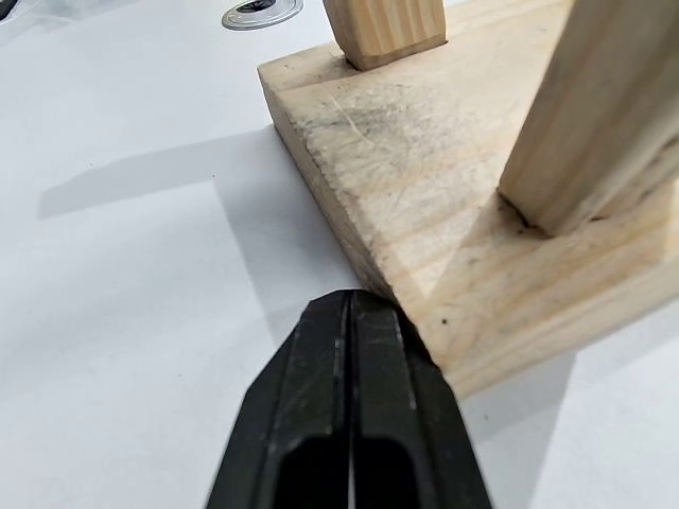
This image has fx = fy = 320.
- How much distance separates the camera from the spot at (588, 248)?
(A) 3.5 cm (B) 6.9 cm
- B
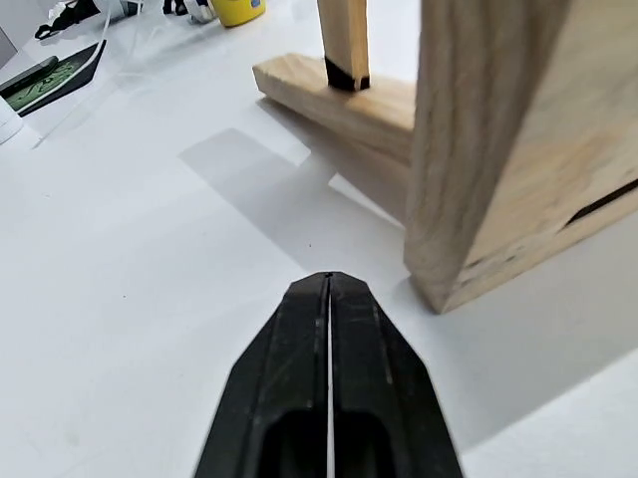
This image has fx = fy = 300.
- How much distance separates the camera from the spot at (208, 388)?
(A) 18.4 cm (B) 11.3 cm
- B
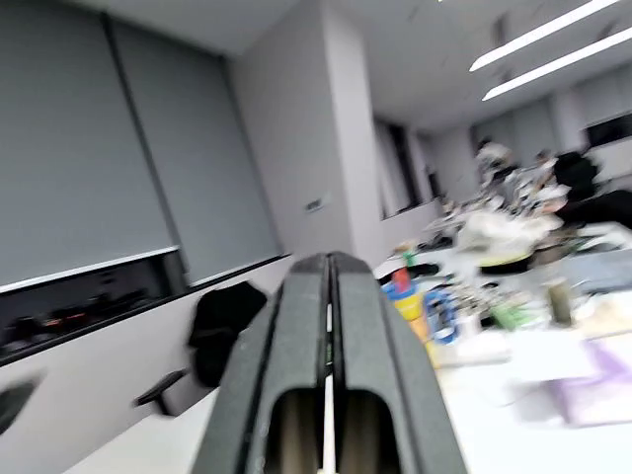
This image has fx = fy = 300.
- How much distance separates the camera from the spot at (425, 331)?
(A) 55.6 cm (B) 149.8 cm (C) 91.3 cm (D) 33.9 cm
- A
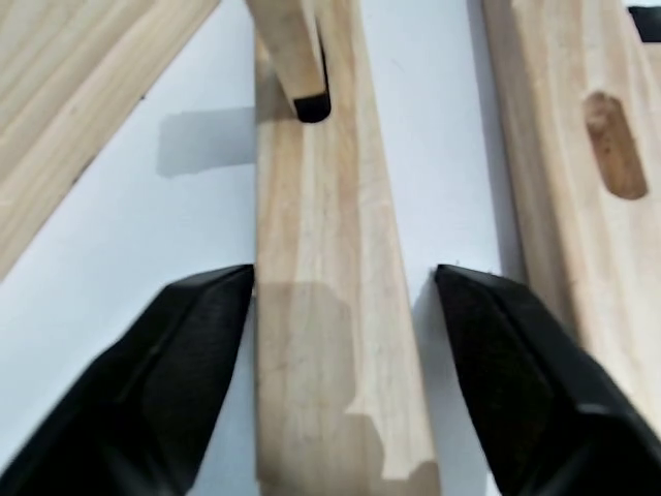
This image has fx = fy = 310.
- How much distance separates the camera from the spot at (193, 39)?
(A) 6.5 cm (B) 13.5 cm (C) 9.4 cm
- B
